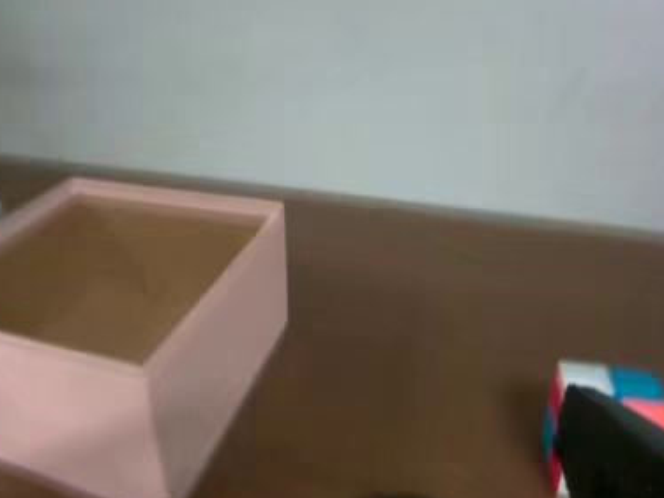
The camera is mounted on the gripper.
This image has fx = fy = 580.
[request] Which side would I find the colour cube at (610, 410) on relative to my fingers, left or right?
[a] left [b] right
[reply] [b] right
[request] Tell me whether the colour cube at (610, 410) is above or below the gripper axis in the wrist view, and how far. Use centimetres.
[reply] up: 1.4 centimeters
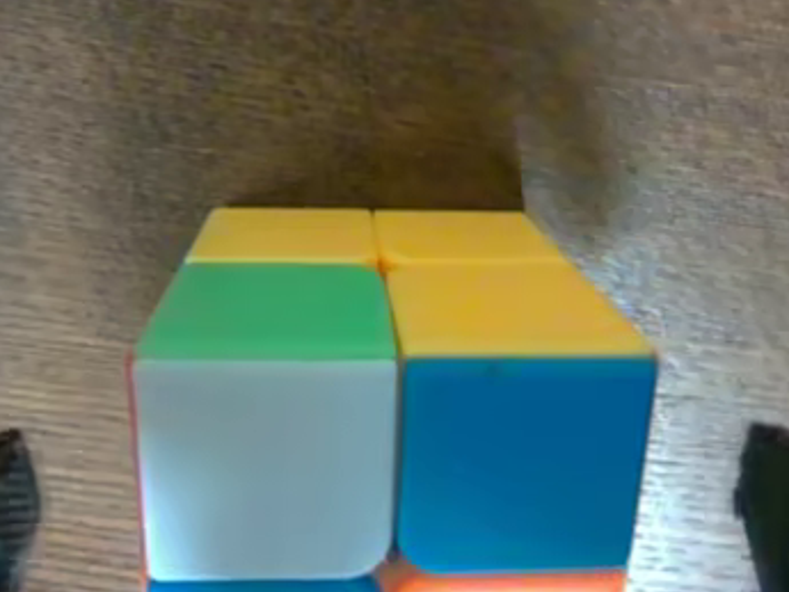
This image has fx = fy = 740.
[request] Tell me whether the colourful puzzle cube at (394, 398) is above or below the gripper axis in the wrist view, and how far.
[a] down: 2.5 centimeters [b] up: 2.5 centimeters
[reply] [b] up: 2.5 centimeters
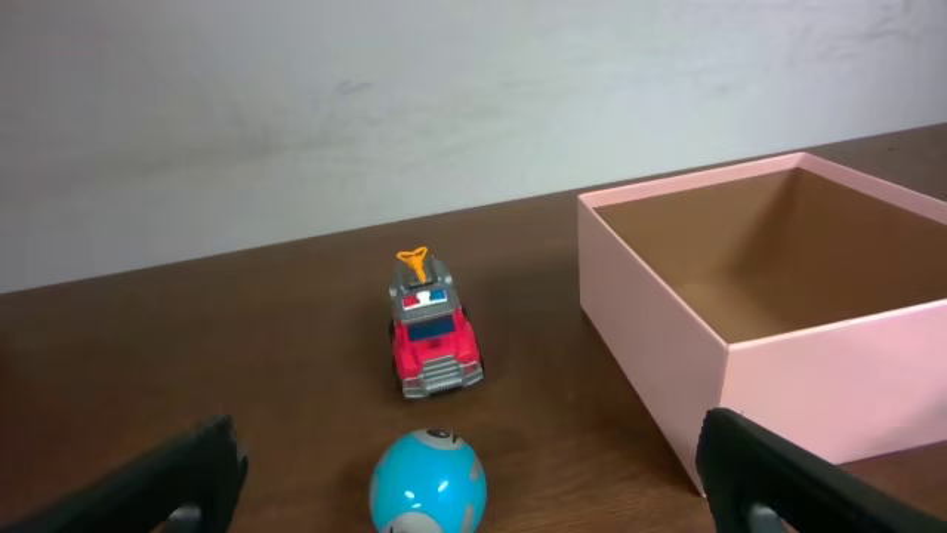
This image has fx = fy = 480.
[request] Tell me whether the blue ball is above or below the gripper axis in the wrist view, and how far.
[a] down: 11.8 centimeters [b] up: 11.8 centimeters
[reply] [a] down: 11.8 centimeters
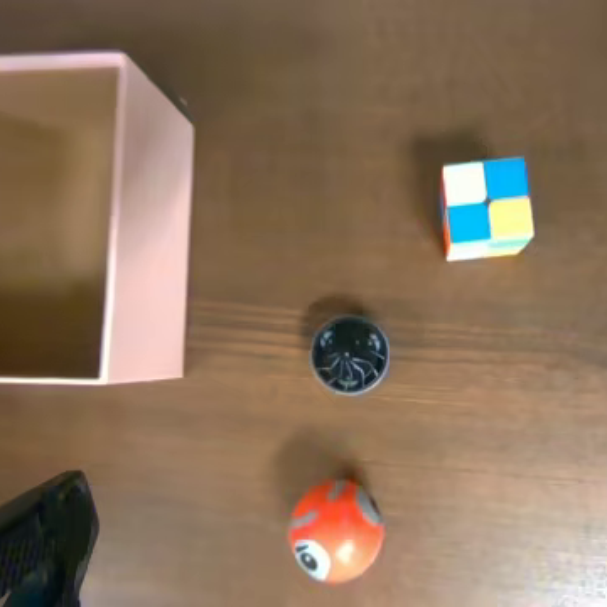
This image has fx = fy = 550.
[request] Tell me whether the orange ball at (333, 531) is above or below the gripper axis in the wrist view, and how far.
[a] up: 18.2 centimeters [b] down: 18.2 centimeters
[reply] [b] down: 18.2 centimeters
